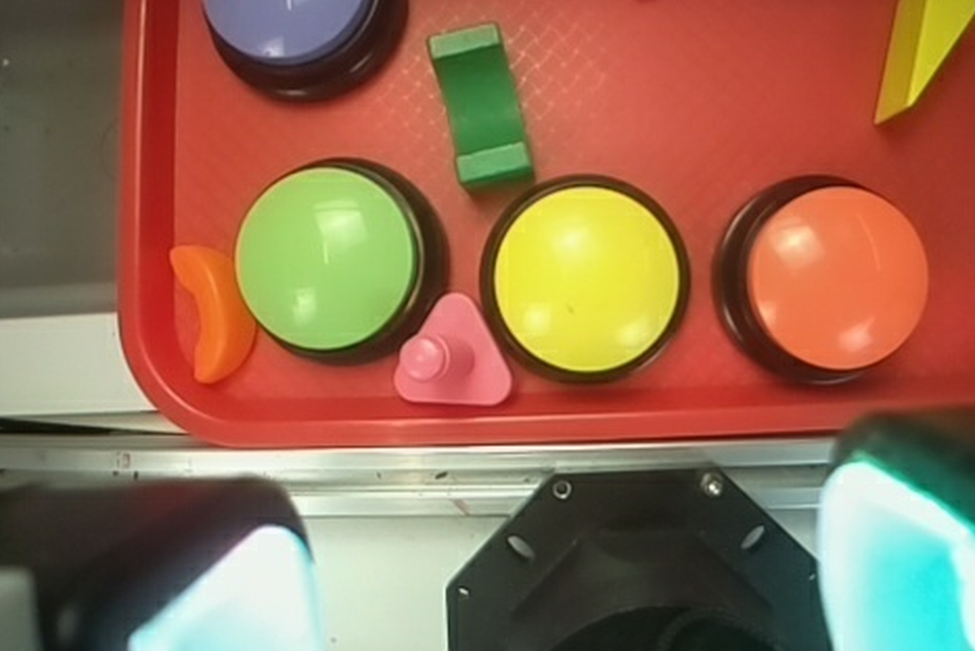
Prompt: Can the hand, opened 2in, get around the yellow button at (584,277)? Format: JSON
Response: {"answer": false}

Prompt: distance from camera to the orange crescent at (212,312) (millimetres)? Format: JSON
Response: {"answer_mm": 292}

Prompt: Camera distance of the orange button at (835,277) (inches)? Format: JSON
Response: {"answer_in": 10.6}

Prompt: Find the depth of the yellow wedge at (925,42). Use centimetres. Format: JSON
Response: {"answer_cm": 28.3}

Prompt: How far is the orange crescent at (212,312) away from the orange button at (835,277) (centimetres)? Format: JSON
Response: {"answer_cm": 26.0}

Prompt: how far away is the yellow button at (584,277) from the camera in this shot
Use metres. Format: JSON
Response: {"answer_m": 0.271}

